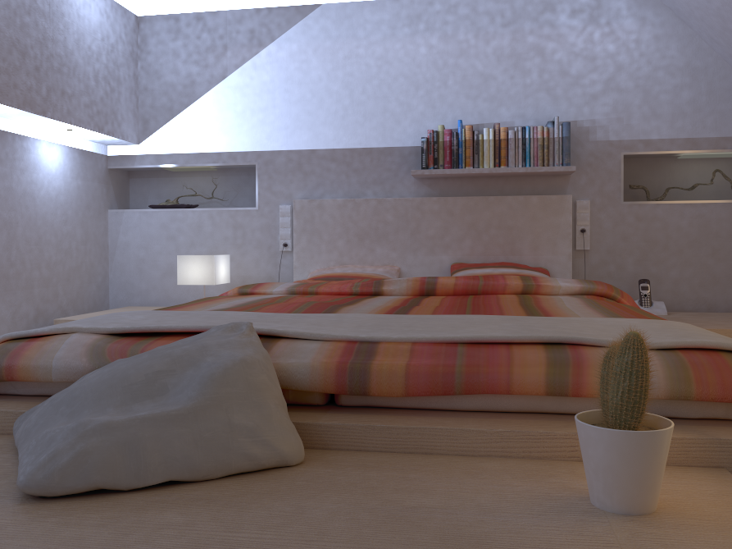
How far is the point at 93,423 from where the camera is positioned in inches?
48.5

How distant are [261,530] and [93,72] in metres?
3.72

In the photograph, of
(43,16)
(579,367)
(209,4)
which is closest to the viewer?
(579,367)

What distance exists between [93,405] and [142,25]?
3.93 m

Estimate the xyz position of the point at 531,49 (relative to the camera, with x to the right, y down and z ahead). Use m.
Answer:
(0.97, -1.32, 4.28)

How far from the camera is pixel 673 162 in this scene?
4471 mm

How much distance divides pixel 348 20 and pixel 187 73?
1091mm

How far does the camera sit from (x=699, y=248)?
13.7 ft

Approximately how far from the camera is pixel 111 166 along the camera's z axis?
15.5 ft

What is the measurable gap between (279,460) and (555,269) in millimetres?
3180

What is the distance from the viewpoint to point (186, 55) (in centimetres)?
461

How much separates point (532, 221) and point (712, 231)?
3.30ft

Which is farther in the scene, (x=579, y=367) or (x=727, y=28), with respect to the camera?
(x=727, y=28)

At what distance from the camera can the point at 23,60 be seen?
11.4ft

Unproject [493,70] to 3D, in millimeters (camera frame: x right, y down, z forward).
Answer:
(760, -1209, 4321)

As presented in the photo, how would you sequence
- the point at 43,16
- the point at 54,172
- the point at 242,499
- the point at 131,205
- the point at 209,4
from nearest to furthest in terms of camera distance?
the point at 242,499 < the point at 43,16 < the point at 54,172 < the point at 209,4 < the point at 131,205

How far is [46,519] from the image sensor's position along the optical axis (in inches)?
42.1

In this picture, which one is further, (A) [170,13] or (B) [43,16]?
(A) [170,13]

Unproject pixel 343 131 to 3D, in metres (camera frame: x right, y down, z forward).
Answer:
(-0.14, -0.88, 4.47)

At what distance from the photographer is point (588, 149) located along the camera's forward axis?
14.0ft

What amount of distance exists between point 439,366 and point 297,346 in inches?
13.0

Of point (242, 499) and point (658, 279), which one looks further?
point (658, 279)

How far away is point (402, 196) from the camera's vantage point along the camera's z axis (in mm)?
4434
